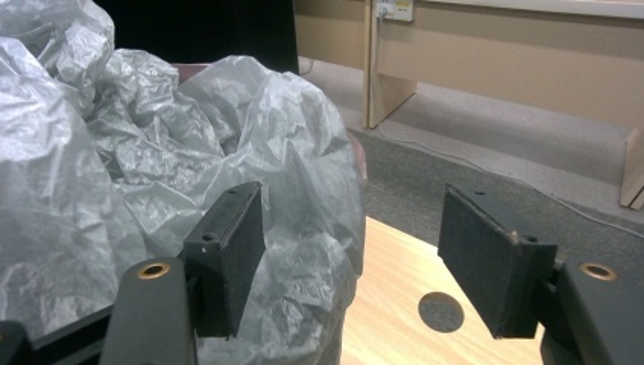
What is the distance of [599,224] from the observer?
124.7 centimetres

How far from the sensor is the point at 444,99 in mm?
2077

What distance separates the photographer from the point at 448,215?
0.096 meters

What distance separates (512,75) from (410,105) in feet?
2.503

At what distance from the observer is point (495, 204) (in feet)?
0.277

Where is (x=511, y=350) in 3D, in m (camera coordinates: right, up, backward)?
(0.193, -0.171, -0.335)

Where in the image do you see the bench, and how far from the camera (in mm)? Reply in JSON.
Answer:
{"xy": [395, 266], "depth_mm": 421}

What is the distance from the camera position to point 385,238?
0.457m

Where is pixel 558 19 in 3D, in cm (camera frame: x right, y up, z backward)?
(80.8, 55.9, -111.9)

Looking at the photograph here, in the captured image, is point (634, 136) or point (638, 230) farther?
point (634, 136)

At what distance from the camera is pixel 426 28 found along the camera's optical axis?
4.594 ft

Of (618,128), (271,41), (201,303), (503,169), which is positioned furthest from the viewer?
(618,128)

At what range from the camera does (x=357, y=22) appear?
1567 millimetres

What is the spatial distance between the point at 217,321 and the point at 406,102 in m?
2.134

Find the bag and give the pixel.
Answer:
[154,169]

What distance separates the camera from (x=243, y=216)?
8.3cm

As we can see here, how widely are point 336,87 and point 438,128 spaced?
2.613ft

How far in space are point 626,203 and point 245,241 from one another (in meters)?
1.732

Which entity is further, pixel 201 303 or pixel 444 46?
pixel 444 46
